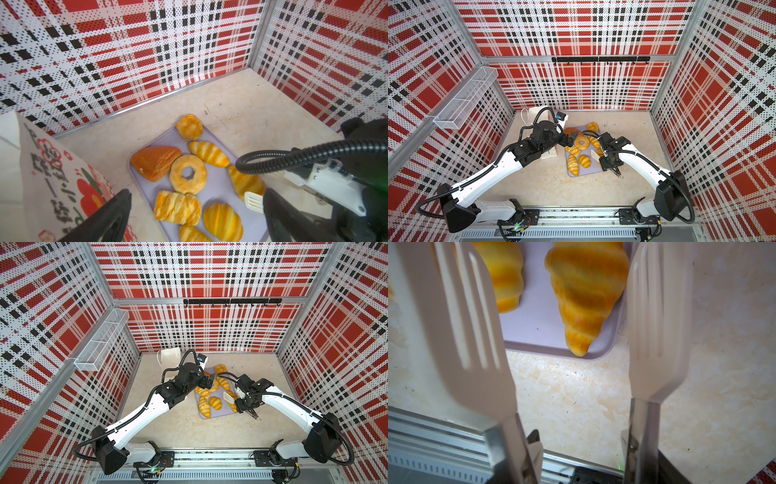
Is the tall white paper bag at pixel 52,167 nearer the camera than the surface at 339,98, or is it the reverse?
the tall white paper bag at pixel 52,167
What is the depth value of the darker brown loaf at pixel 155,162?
about 370 mm
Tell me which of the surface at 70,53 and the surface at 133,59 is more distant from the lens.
the surface at 133,59
